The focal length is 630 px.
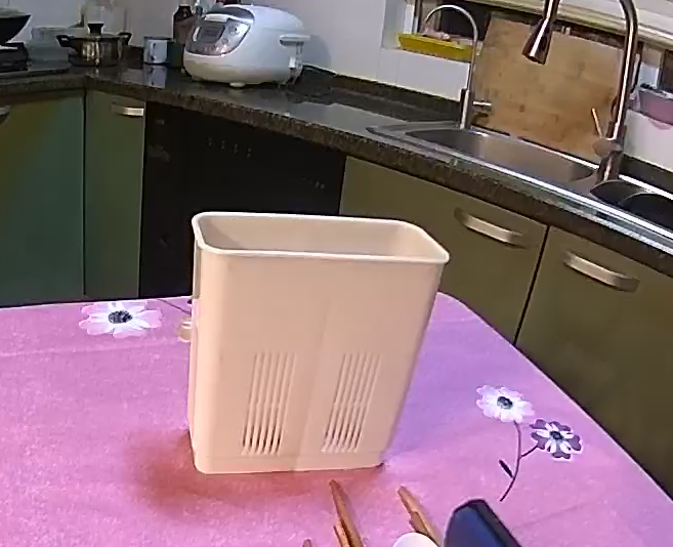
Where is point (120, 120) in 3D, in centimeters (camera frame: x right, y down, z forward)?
(-55.1, -41.3, 155.9)

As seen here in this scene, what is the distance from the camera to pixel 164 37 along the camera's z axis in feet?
6.661

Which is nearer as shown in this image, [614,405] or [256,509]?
[256,509]

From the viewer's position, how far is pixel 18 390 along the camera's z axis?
42.4 centimetres

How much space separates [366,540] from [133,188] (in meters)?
1.402

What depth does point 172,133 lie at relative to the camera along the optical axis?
4.754 feet

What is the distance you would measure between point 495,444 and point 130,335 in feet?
1.055

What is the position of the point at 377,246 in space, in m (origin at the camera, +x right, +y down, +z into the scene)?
(0.027, -0.018, 0.409)

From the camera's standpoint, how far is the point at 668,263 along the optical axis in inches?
33.12

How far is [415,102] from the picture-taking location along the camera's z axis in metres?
1.667

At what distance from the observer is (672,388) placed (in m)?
0.866

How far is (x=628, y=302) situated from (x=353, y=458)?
656 mm

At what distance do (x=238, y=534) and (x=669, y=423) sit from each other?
0.796 meters

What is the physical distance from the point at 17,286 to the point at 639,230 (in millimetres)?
1597

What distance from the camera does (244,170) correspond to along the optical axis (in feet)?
4.363

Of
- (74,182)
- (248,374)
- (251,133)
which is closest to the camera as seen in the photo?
(248,374)

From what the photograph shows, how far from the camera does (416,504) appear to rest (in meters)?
0.396

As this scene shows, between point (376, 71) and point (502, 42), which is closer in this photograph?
point (502, 42)

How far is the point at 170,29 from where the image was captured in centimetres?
200.9

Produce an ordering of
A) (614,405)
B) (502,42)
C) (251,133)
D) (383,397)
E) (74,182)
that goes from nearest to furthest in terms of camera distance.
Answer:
(383,397), (614,405), (251,133), (502,42), (74,182)

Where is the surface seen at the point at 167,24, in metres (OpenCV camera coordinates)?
(-0.542, -0.874, 2.011)

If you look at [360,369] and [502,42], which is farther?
[502,42]

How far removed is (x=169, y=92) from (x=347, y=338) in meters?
1.214
